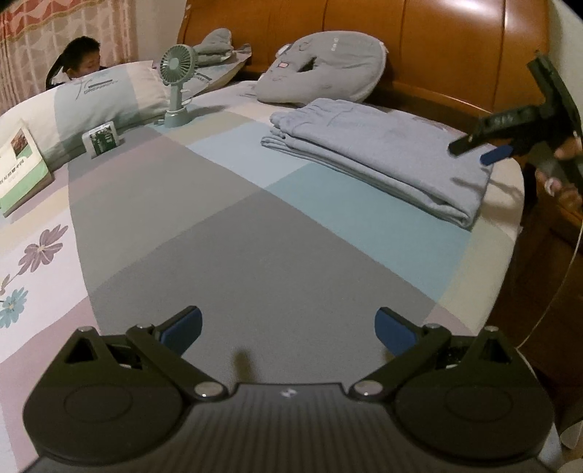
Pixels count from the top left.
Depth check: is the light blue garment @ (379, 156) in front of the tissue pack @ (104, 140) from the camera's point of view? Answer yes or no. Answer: yes
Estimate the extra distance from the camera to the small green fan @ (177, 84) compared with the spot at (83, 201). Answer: 17.5 cm
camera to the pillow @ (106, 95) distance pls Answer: 53.0 cm
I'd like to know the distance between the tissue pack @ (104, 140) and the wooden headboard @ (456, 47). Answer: 85.3 cm
